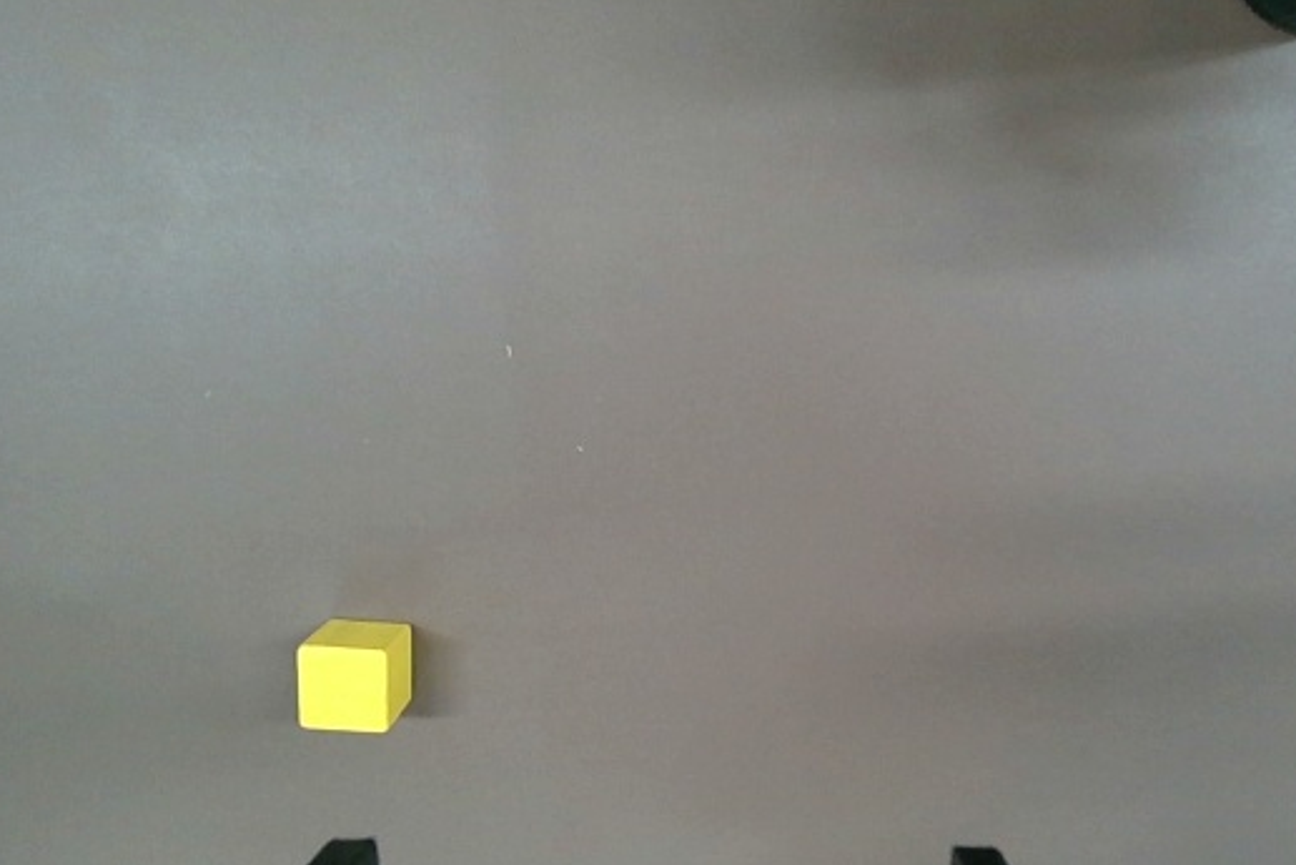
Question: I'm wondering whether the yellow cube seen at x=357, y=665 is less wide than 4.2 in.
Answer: Yes.

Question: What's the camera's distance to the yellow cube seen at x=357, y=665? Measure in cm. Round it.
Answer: Around 53 cm.

